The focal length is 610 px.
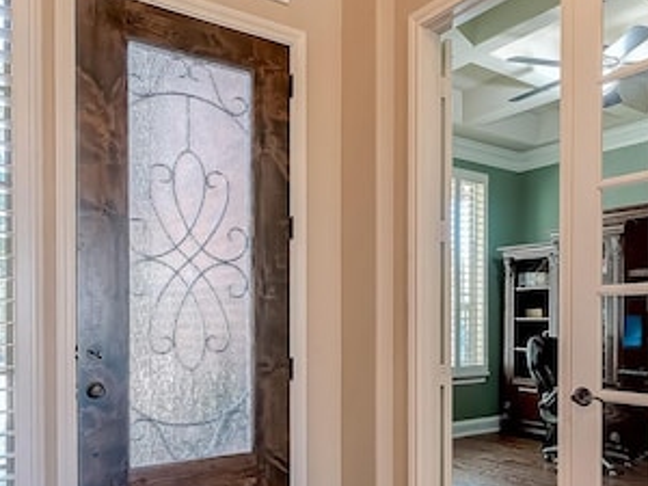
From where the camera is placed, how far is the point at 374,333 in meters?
2.64

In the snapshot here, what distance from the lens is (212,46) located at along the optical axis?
251 cm

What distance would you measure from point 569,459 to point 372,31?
74.4 inches

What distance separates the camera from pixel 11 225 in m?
1.98

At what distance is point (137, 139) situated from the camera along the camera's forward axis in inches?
90.9

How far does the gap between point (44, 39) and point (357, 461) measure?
209 centimetres

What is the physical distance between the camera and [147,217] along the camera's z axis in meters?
2.30

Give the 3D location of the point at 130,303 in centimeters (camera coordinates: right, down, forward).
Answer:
(-73, 23, 224)

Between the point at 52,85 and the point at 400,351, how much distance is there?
5.52ft

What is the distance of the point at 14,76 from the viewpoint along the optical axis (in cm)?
203

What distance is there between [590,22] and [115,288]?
1.85 m

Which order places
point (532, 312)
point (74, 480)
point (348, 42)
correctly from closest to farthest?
point (74, 480) < point (348, 42) < point (532, 312)

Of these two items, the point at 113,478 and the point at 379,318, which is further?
the point at 379,318

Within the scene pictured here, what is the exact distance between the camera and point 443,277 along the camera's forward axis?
2.66m

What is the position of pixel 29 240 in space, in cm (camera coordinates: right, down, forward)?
(-100, 0, 200)

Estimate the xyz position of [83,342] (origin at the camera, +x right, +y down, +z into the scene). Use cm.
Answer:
(-86, 36, 210)

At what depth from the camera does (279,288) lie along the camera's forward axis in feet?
8.59

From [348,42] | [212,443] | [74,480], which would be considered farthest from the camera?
[348,42]

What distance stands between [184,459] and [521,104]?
4.20m

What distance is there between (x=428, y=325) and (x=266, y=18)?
1471mm

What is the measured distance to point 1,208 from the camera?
1.98m

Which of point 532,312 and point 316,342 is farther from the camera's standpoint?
point 532,312

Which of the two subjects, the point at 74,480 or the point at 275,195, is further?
the point at 275,195
